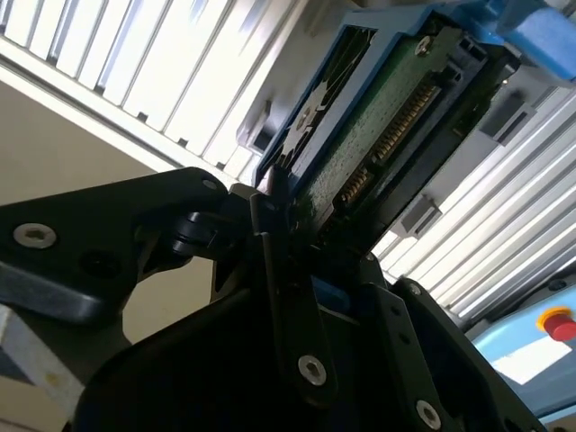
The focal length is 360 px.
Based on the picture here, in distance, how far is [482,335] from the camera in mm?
407

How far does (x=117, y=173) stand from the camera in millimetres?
360

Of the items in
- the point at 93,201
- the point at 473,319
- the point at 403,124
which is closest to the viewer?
the point at 93,201

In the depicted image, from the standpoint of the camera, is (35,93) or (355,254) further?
(35,93)

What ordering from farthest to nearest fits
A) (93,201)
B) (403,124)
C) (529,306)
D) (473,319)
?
(473,319) → (529,306) → (403,124) → (93,201)

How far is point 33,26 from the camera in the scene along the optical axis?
29.2 centimetres

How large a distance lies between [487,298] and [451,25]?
1.328 feet

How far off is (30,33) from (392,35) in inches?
12.54

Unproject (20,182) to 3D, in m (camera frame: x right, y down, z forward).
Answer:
(-0.278, -0.034, 0.369)

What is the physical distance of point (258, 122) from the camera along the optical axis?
31.1cm

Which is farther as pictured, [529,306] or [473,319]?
[473,319]

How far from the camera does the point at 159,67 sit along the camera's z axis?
12.01 inches

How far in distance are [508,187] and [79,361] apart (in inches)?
15.10

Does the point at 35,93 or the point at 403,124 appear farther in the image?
the point at 35,93

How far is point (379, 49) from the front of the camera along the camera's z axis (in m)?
0.12

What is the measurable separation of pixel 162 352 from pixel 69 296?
0.02 metres

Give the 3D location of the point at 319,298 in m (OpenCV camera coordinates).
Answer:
(0.010, 0.025, 0.108)

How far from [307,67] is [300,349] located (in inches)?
10.26

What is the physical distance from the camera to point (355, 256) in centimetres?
11.9

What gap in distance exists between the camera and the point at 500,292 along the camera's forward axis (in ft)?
1.36

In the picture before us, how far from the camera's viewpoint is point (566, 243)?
1.237ft

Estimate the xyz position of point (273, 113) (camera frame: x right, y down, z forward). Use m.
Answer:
(-0.011, -0.086, 0.304)

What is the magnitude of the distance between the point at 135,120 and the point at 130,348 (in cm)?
31.0
